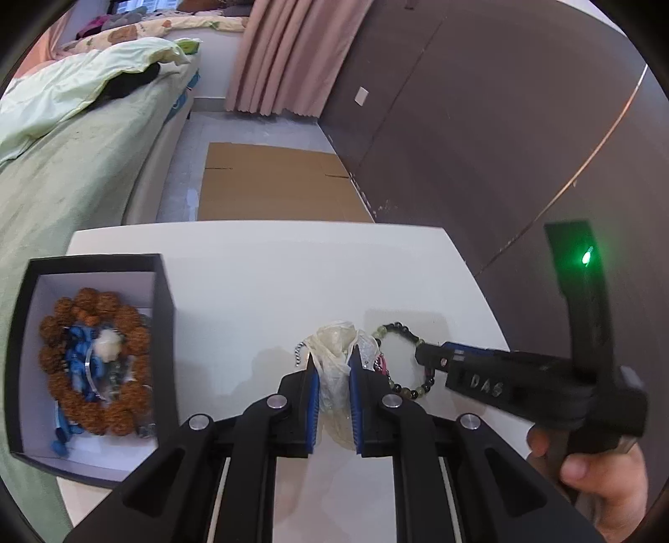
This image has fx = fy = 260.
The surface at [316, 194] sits 101.2 cm from the camera.
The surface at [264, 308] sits 18.2 cm from the camera.
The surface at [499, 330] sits 26.3 cm from the camera.
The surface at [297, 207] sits 93.2 cm from the camera.
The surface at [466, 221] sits 65.8 cm from the camera.
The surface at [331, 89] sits 125.3 cm from the camera.
